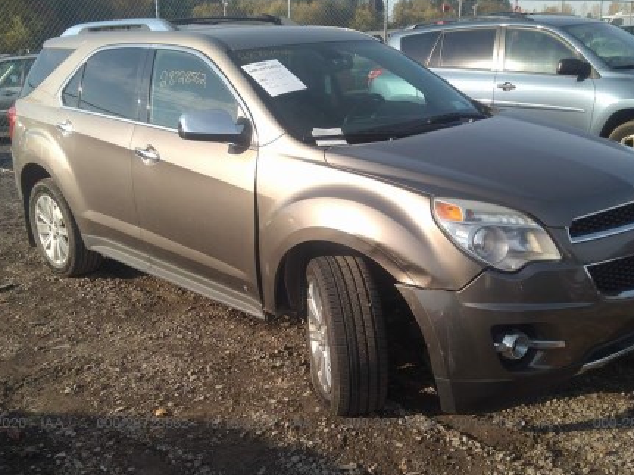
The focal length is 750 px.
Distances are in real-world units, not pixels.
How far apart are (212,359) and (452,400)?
158 centimetres

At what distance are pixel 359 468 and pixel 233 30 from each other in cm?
274

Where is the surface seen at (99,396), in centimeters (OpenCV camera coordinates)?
(-111, 81, 384)

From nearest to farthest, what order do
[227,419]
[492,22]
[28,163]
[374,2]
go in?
[227,419] → [28,163] → [492,22] → [374,2]

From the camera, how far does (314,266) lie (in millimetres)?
3407

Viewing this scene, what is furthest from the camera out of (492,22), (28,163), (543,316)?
(492,22)

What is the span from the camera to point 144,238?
179 inches

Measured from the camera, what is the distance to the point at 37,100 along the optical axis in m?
5.49

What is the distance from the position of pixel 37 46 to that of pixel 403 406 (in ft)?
62.1

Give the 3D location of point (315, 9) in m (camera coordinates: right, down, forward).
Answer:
(-0.03, -4.73, 15.63)

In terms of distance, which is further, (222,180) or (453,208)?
(222,180)

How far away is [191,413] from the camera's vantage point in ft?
11.8

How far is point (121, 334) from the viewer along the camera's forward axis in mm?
4612

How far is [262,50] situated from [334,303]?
1694mm

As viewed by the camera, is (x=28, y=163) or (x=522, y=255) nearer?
(x=522, y=255)

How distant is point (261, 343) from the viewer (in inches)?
171

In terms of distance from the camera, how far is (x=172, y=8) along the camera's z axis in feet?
46.8

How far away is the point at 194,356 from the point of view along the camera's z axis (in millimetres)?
4227

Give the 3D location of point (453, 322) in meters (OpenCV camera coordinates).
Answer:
(0.54, 0.34, 2.94)

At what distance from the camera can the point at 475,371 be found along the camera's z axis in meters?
2.98

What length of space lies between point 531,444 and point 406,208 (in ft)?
3.79

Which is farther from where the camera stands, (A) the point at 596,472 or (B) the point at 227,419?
(B) the point at 227,419

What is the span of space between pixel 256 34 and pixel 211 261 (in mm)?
1385
